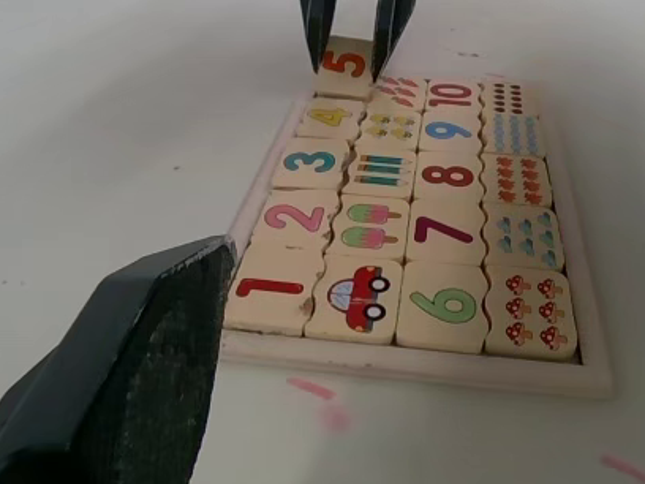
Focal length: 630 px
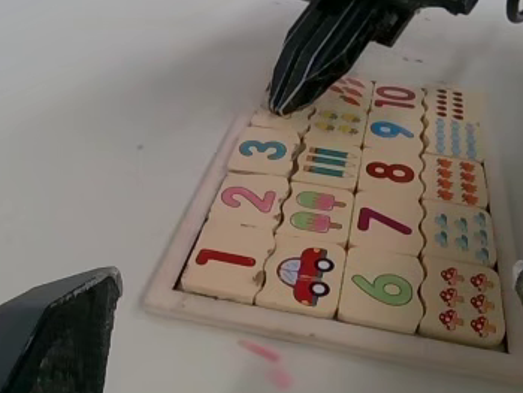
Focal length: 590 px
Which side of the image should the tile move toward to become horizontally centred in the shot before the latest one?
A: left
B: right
A
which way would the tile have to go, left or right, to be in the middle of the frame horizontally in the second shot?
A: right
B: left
B
